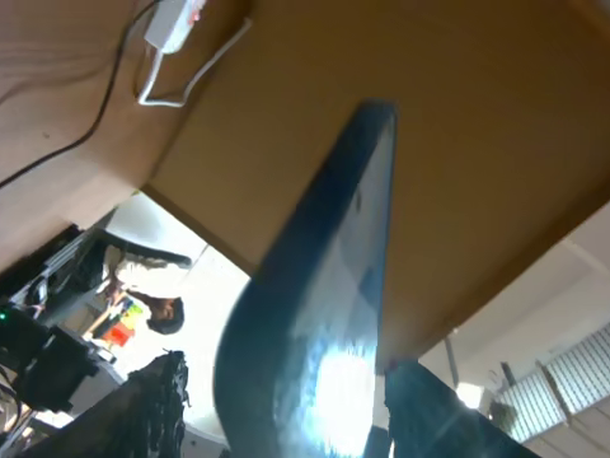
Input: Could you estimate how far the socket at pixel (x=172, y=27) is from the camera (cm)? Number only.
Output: 44.1
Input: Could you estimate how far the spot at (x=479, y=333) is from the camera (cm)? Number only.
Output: 273.3
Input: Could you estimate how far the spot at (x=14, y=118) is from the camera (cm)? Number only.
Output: 33.1
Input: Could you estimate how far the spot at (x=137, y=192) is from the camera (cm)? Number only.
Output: 93.8
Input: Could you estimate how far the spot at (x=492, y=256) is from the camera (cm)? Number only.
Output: 91.3
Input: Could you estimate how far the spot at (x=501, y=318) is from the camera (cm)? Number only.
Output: 259.8
